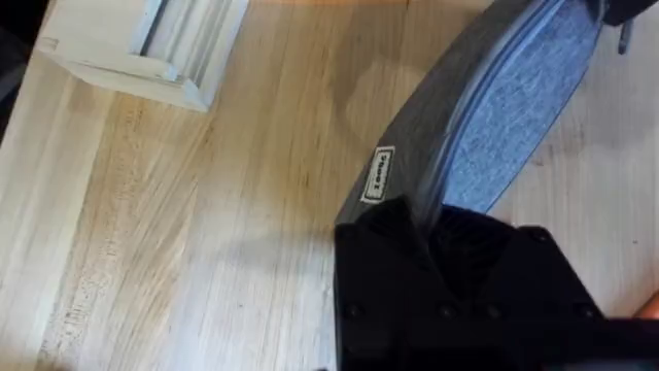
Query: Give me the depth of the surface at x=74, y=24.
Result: 0.266 m
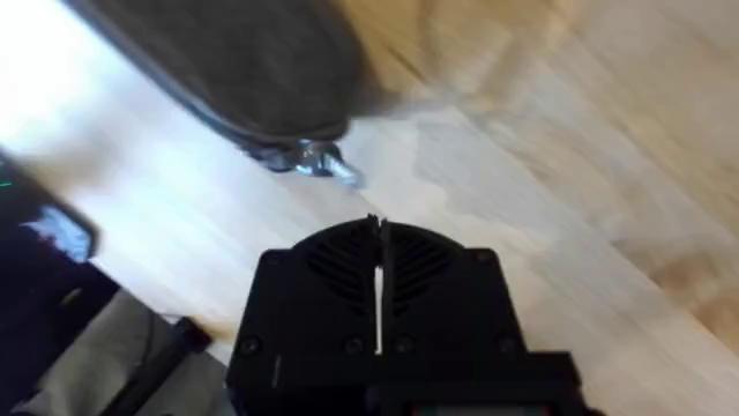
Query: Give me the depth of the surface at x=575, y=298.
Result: 0.268 m
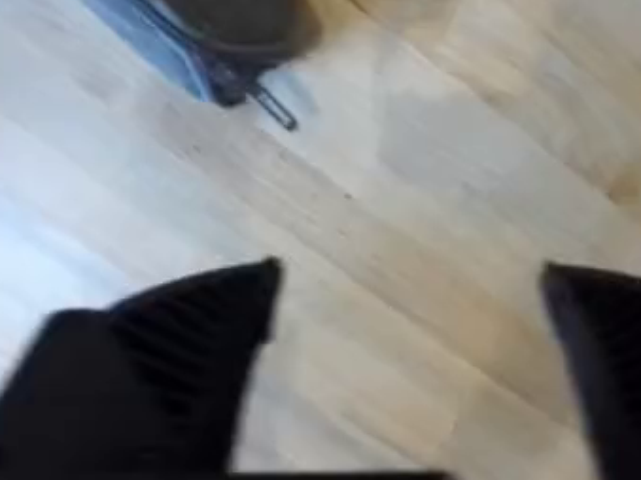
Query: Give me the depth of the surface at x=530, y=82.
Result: 0.360 m
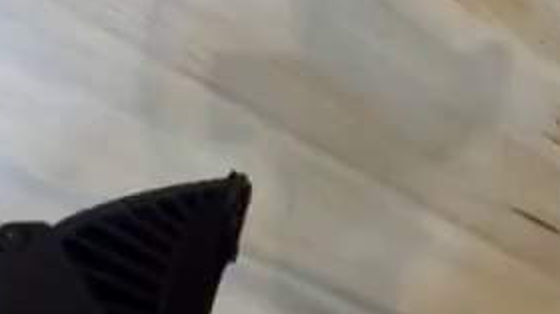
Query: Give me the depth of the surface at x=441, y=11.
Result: 0.484 m
